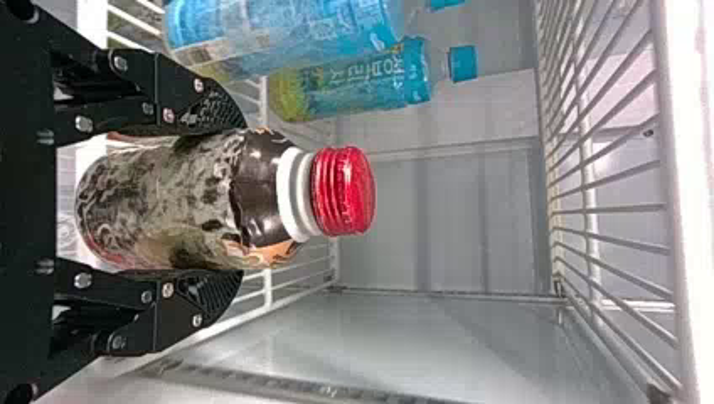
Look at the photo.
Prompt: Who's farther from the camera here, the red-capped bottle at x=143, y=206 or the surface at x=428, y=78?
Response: Measured from the camera, the farther of the red-capped bottle at x=143, y=206 and the surface at x=428, y=78 is the surface at x=428, y=78.

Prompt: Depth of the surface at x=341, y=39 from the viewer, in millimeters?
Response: The distance between the lens and the surface at x=341, y=39 is 226 millimeters.

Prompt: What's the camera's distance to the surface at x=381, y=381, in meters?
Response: The surface at x=381, y=381 has a depth from the camera of 0.209 meters.

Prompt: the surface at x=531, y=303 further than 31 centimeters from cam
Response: yes

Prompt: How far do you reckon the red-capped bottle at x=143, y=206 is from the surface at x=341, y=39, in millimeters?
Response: The distance from the red-capped bottle at x=143, y=206 to the surface at x=341, y=39 is 149 millimeters.

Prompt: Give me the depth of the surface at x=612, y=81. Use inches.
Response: The surface at x=612, y=81 is at a depth of 7.5 inches.

